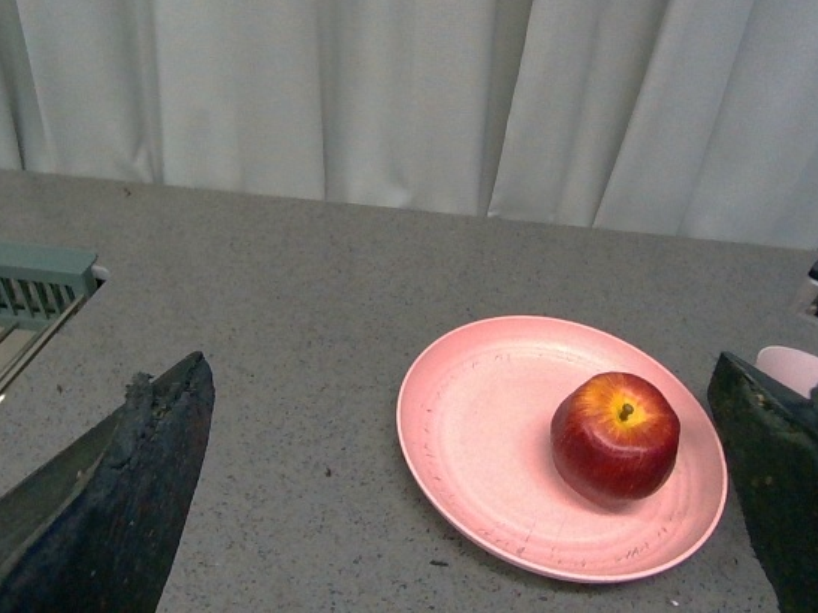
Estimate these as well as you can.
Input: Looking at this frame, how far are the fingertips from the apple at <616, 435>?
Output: 300 mm
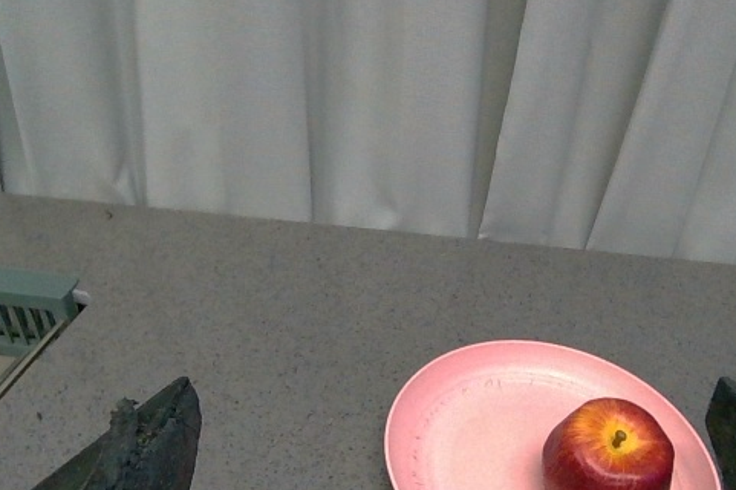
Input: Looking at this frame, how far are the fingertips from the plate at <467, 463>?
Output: 359 mm
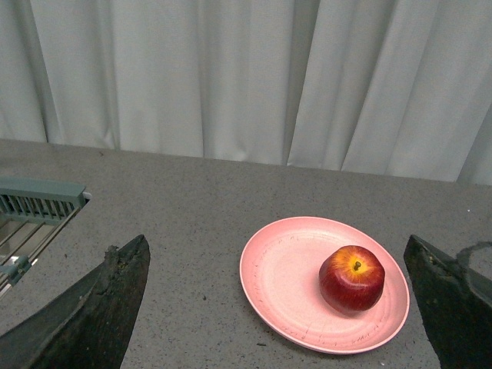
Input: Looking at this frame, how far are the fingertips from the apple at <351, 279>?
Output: 296 mm
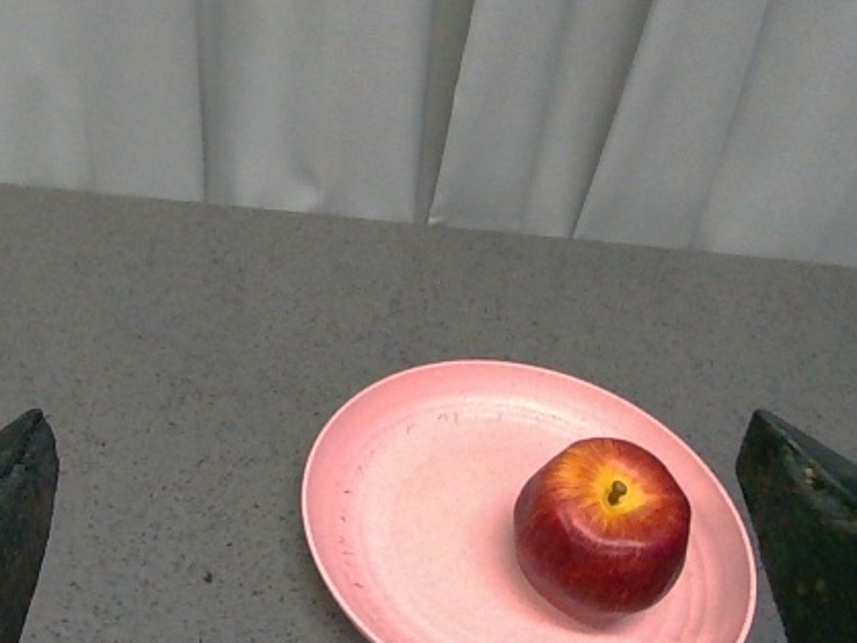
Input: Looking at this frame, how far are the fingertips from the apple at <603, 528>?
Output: 298 mm
